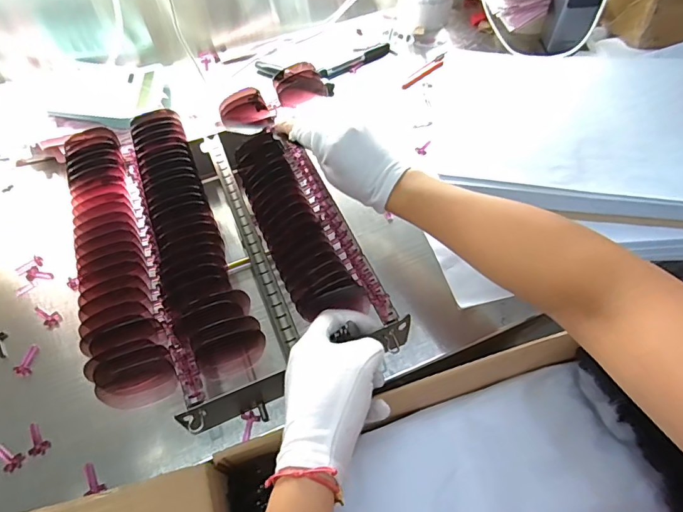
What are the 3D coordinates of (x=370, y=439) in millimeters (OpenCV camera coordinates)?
(25, 159, 399)

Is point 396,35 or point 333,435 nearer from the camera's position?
point 333,435

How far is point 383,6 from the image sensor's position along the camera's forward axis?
2.706 ft

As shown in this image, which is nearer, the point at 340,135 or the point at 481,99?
the point at 340,135

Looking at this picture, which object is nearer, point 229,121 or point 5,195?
point 229,121

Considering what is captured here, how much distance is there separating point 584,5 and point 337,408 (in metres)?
0.669

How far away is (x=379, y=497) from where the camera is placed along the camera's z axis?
0.383 metres

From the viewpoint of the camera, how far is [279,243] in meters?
0.419

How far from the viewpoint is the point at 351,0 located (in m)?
0.809

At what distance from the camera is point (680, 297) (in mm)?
289

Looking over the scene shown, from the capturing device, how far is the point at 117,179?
1.435 feet

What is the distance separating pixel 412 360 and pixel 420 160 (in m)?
0.266

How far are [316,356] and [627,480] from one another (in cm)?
29.4

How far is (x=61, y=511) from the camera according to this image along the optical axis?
300 mm

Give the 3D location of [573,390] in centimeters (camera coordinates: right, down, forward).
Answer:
(22.3, 12.9, 44.7)

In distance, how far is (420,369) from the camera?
0.438 meters

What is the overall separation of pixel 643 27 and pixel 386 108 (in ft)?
1.301

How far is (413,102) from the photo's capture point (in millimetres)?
655

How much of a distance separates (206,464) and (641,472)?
1.196ft

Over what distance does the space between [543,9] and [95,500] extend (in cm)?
84.8

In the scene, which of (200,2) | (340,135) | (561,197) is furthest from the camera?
(200,2)

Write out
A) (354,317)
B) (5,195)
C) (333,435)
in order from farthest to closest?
(5,195) → (354,317) → (333,435)

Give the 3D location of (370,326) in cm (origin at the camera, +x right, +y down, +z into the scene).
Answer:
(2.4, 5.8, 37.7)
